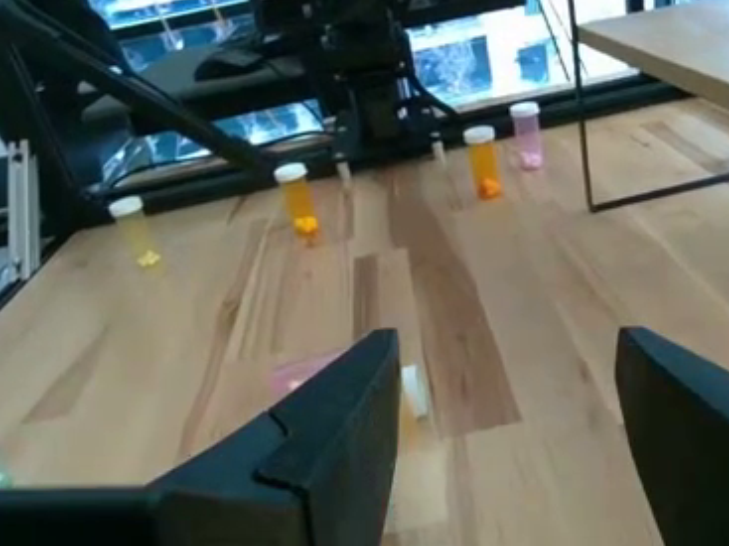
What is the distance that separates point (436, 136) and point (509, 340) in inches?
14.52

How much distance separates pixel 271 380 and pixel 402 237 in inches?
7.39

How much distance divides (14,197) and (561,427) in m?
0.60

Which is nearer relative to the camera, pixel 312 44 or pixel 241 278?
pixel 241 278

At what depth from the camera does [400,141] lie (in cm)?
70.4

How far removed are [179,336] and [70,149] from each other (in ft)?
1.19

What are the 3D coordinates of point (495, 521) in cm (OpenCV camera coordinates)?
(5.6, 10.6, 27.3)

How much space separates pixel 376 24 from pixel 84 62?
292 mm

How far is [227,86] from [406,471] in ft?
2.88

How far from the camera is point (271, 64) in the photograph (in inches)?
41.62

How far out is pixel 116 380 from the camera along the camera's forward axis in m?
0.46

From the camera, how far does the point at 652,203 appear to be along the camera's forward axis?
0.48m

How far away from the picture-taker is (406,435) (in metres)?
0.33

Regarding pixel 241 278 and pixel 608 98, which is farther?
pixel 608 98

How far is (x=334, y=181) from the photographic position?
70.5 centimetres

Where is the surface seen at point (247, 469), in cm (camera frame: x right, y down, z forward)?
(-1.1, 1.9, 6.4)

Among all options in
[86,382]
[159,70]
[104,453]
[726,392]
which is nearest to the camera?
[726,392]

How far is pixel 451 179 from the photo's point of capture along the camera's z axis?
24.88 inches

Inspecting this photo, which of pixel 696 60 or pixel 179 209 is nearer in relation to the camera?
pixel 696 60

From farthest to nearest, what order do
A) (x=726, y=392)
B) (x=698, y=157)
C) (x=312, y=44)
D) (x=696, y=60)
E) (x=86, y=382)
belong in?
(x=312, y=44), (x=698, y=157), (x=86, y=382), (x=696, y=60), (x=726, y=392)

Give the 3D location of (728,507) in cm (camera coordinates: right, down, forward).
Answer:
(4.0, 2.6, 6.8)

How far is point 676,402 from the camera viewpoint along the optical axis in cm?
7.9

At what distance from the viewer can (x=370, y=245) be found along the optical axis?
544 mm
